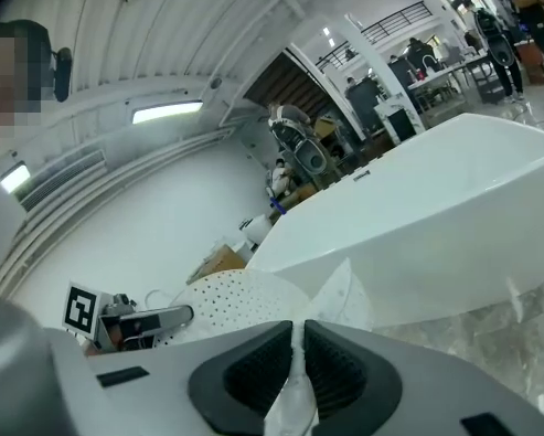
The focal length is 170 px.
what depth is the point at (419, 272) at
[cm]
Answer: 40 cm
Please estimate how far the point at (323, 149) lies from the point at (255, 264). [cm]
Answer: 197 cm
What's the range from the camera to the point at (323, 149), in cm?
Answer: 224 cm
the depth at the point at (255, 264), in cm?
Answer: 96 cm
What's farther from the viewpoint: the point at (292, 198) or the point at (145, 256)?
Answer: the point at (292, 198)
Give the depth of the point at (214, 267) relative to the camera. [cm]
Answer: 212 cm
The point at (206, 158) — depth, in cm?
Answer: 402 cm
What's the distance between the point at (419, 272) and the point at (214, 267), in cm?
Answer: 218 cm
